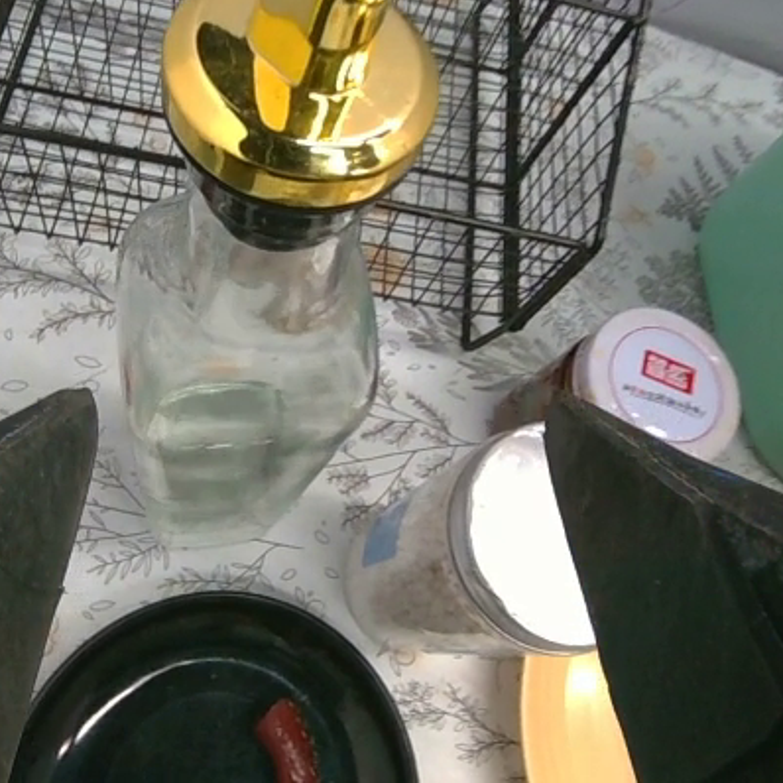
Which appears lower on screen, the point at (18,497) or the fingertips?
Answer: the point at (18,497)
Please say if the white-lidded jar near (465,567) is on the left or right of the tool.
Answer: right
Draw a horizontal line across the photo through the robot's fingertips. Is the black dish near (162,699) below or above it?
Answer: below
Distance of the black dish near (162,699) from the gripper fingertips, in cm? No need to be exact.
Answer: around 20 centimeters
